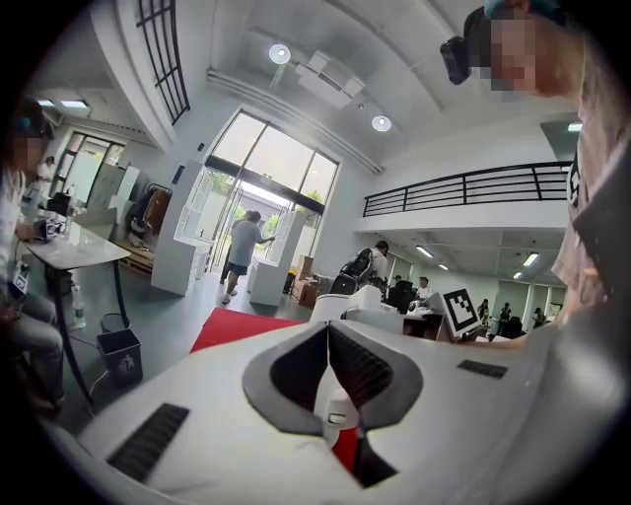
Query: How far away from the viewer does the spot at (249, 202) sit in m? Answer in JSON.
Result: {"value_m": 3.94}
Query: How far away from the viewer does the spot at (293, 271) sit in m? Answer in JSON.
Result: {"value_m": 4.01}
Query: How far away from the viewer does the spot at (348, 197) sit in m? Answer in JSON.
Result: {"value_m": 4.79}
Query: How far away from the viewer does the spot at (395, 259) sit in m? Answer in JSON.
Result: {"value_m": 6.43}
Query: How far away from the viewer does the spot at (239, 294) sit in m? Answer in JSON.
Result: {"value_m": 2.72}
